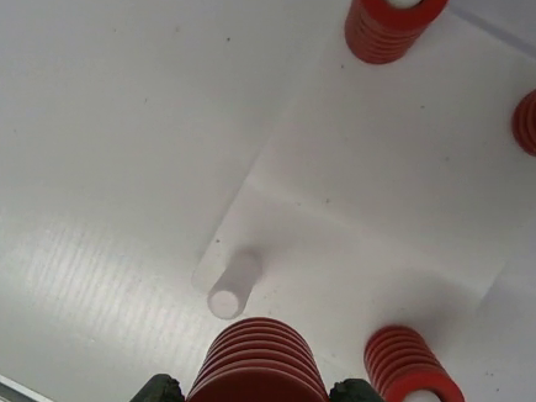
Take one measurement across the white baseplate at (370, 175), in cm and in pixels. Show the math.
Physical span: about 11.8 cm
Edge pixels: (279, 123), (506, 254)
Span in the image = sqrt((506 - 279)^2 + (254 - 123)^2) = 262 px
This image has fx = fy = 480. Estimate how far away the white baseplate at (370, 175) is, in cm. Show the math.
Distance from the camera = focal length * physical span / span in the image = 480 * 11.8 / 262 = 21.6 cm
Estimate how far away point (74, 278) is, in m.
0.247
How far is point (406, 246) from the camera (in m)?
0.218
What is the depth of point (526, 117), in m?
0.194
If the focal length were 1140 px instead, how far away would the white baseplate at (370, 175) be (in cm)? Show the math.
Distance from the camera = focal length * physical span / span in the image = 1140 * 11.8 / 262 = 51.3 cm
